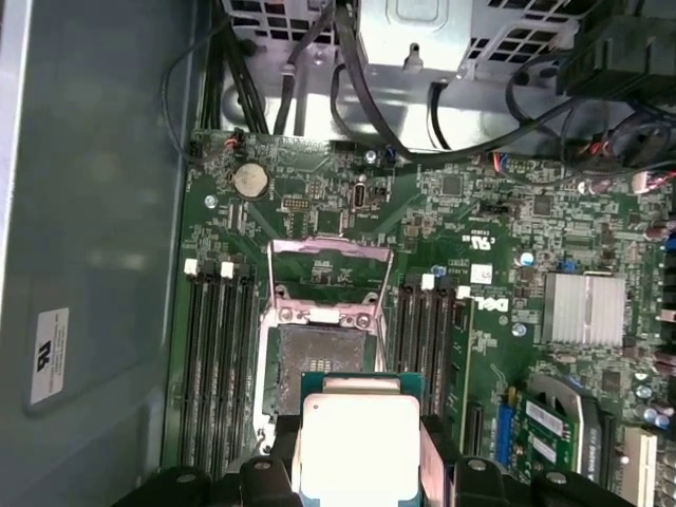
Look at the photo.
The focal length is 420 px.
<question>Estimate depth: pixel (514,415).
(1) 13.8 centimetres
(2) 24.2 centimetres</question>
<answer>2</answer>
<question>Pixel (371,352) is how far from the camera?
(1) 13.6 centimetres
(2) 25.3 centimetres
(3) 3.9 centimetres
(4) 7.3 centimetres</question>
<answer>2</answer>
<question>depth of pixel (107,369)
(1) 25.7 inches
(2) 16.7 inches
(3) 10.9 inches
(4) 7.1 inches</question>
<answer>4</answer>
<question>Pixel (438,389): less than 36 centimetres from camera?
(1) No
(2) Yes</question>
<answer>2</answer>
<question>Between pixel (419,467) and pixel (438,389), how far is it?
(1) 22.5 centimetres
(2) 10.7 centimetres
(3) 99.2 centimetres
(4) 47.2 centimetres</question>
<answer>2</answer>
